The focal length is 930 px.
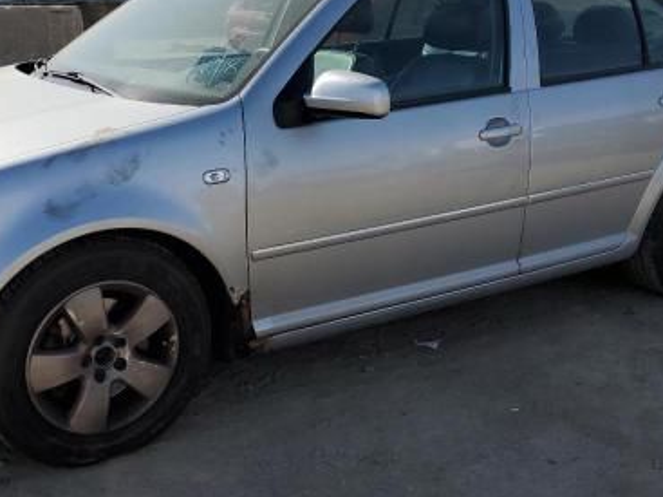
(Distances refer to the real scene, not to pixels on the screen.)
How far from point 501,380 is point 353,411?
0.66 m

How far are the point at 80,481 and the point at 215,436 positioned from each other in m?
0.52

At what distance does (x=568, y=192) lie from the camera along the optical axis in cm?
392

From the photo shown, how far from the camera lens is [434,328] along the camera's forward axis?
13.9ft

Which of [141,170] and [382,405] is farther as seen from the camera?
[382,405]

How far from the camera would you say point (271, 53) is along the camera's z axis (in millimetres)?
3179

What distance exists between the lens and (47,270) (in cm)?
273

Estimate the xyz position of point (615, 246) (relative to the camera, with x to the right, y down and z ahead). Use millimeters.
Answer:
(1244, -11, 4259)

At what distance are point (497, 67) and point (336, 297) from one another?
112 cm

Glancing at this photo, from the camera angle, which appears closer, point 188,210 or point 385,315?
point 188,210

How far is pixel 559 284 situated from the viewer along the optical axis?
484cm

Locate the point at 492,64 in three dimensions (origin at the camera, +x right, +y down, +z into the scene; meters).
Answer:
(0.62, -0.72, 3.68)

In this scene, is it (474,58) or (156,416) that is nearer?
(156,416)

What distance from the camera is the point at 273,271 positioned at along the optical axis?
319cm

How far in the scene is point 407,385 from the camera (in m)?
3.68

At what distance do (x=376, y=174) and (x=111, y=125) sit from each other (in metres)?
0.95

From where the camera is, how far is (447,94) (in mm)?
3533

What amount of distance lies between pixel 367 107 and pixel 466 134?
0.65 m

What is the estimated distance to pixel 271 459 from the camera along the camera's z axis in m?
3.12

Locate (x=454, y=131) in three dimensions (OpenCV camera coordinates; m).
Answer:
(0.45, -0.44, 3.50)

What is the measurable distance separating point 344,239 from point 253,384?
75cm
